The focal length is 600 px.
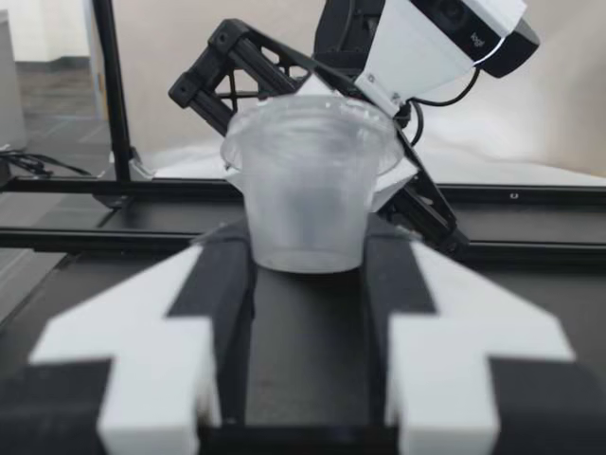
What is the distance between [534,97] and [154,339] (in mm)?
886

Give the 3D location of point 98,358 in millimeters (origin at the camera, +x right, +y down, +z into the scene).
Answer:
(-22, 13, 65)

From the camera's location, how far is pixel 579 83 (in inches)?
32.91

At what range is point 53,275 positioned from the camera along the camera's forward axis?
0.624 meters

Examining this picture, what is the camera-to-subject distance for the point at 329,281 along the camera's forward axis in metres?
0.601

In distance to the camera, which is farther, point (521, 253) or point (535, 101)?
point (535, 101)

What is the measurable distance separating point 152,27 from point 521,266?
1.821 feet

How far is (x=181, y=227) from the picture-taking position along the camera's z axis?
0.730 meters

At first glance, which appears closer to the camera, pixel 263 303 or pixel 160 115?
pixel 263 303

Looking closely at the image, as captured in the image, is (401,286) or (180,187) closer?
(401,286)

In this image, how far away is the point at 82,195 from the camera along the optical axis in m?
0.864

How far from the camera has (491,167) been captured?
87.6 centimetres

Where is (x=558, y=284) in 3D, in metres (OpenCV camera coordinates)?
(0.255, 0.048, 0.595)

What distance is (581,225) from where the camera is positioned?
2.351ft

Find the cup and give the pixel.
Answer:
(308, 190)

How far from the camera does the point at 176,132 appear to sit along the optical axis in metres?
0.873

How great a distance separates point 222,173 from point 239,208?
0.107m

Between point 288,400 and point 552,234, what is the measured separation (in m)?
0.411
